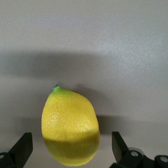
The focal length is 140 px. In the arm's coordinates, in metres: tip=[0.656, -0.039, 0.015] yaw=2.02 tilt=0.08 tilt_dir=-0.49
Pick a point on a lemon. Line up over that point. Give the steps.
Lemon: at (70, 126)
Going straight down, the gripper lands at: (72, 133)
Error right in the image ≈ 0.003 m
Error up in the image ≈ 0.027 m
Image right, in the arm's axes = (cos(yaw), sin(yaw)) = (cos(2.02), sin(2.02)) = (-0.434, 0.901)
Image up, in the arm's axes = (-sin(yaw), cos(yaw)) = (-0.901, -0.434)
Move = error right × image right + error up × image up = 0.003 × (-0.434, 0.901) + 0.027 × (-0.901, -0.434) = (-0.026, -0.009) m
Target = tip + move = (0.656, -0.039) + (-0.026, -0.009) = (0.630, -0.048) m
Length of the move = √((-0.026)² + (-0.009)²) = 0.028 m
Already lined up (within 0.02 m)? 0.028 ≥ 0.02, so no
